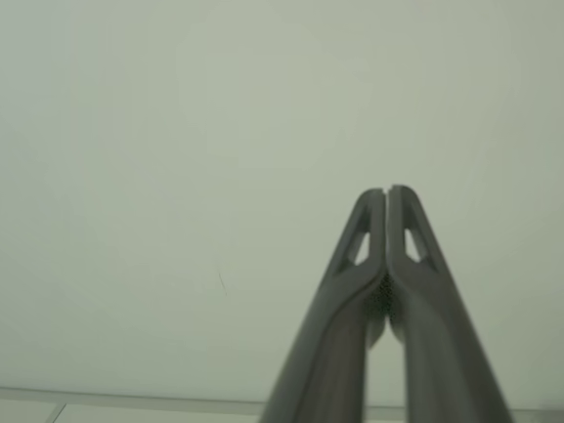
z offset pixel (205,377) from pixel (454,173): 35.5 centimetres
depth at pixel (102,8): 71.6 centimetres
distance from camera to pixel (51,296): 103.9 centimetres
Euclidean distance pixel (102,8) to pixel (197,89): 15.9 centimetres
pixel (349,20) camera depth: 65.4 centimetres
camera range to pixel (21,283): 103.3 centimetres
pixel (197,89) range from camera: 75.6 centimetres
